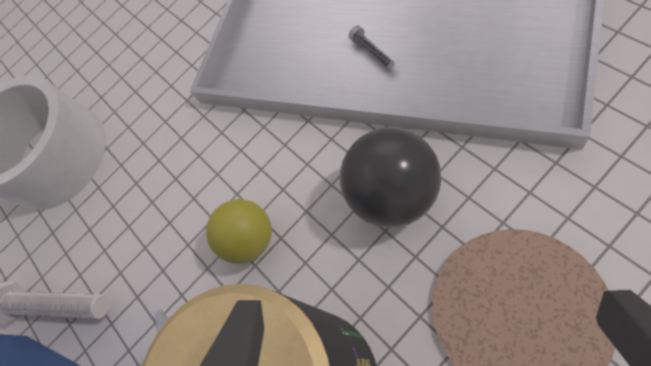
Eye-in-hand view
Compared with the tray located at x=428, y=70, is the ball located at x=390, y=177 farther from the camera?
no

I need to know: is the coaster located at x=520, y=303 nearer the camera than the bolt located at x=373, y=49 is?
yes

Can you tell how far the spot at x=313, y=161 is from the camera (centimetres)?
29.9 centimetres

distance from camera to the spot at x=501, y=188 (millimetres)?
259 millimetres

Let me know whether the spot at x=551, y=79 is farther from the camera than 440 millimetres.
no

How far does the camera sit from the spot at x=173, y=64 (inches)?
14.5 inches

